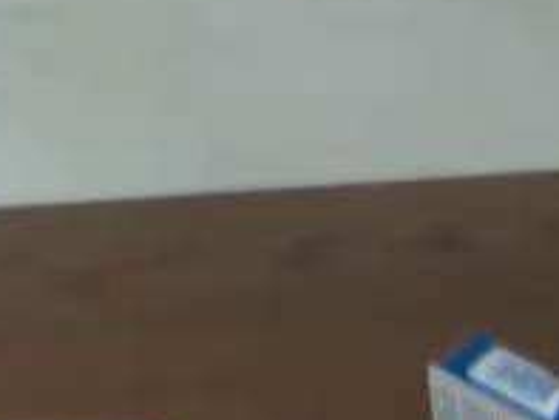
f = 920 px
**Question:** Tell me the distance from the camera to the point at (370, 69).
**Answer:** Approximately 59.9 cm.

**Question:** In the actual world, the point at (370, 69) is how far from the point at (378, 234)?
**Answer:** Approximately 10.8 cm.

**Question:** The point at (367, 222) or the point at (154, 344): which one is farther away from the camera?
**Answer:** The point at (367, 222).

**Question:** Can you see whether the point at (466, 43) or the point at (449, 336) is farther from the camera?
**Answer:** The point at (466, 43).

